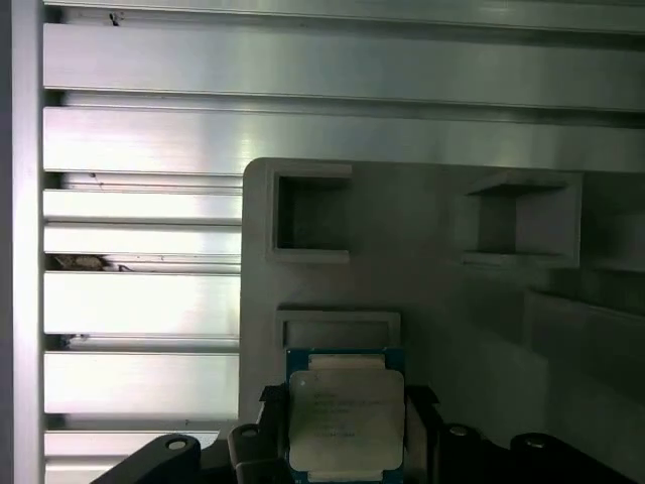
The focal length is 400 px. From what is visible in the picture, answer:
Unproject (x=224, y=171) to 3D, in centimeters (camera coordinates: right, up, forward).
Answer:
(-4.8, 3.7, 19.5)

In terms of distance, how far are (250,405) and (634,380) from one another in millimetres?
156

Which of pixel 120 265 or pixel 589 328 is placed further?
pixel 120 265

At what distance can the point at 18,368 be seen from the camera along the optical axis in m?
0.193

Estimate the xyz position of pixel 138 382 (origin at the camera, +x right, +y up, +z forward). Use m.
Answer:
(-0.091, -0.067, 0.196)

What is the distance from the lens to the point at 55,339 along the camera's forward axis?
0.196 m

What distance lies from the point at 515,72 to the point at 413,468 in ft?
0.617

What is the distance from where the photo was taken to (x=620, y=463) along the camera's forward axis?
204 millimetres

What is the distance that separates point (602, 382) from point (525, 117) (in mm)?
129

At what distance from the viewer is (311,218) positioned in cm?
19.1

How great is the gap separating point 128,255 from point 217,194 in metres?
0.053

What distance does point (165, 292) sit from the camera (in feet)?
0.642

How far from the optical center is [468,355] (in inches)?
7.78

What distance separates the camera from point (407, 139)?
19.8 centimetres

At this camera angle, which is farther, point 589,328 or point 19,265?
point 19,265

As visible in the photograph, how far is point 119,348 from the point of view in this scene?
19.7cm

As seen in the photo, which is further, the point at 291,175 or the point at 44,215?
the point at 44,215

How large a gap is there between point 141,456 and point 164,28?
18.7cm

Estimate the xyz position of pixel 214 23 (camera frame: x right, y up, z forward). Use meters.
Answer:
(-0.053, 0.109, 0.193)

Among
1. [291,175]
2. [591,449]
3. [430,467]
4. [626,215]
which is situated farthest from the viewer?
[591,449]

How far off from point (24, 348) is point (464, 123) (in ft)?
0.800

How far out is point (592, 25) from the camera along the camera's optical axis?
0.201 metres

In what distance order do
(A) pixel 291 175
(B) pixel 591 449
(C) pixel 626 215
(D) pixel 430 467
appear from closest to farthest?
(D) pixel 430 467
(A) pixel 291 175
(C) pixel 626 215
(B) pixel 591 449
